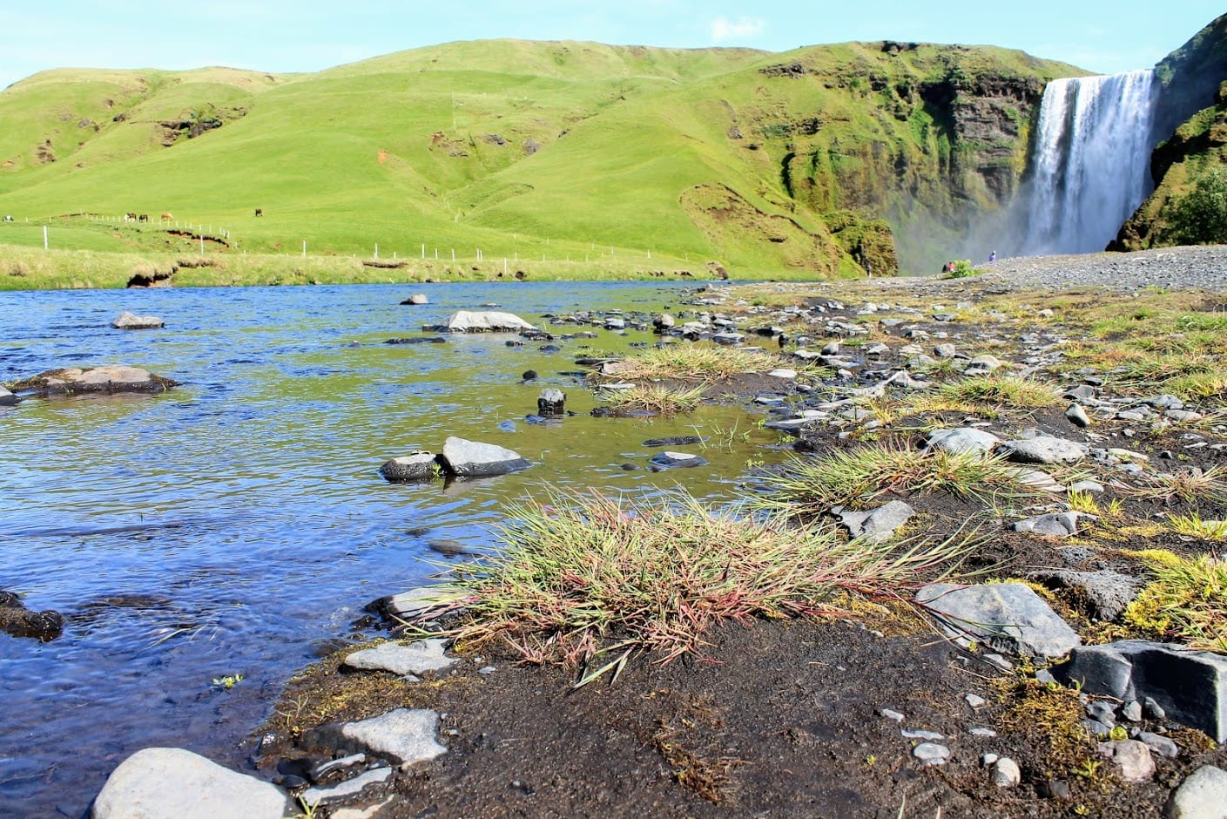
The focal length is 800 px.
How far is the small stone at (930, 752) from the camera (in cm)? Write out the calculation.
Edges: (912, 753), (951, 753)
True span ≈ 16.3 cm
Span in pixels = 951 − 912 = 39 px
Distance from the camera = focal length × true span ÷ span in pixels = 800 × 16.3 ÷ 39 = 334.4 cm
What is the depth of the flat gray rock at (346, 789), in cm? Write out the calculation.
Edges: (302, 799), (392, 772)
True span ≈ 39.2 cm
Span in pixels = √((392 − 302)² + (799 − 772)²) = 94 px
Distance from the camera = focal length × true span ÷ span in pixels = 800 × 39.2 ÷ 94 = 333.6 cm
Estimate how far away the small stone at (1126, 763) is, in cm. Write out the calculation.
Edges: (1099, 752), (1150, 752)
True span ≈ 20.5 cm
Span in pixels = 1150 − 1099 = 51 px
Distance from the camera = focal length × true span ÷ span in pixels = 800 × 20.5 ÷ 51 = 321.6 cm
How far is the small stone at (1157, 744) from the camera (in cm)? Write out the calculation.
Edges: (1136, 734), (1178, 753)
True span ≈ 18.8 cm
Span in pixels = √((1178 − 1136)² + (753 − 734)²) = 46 px
Distance from the camera = focal length × true span ÷ span in pixels = 800 × 18.8 ÷ 46 = 327.0 cm
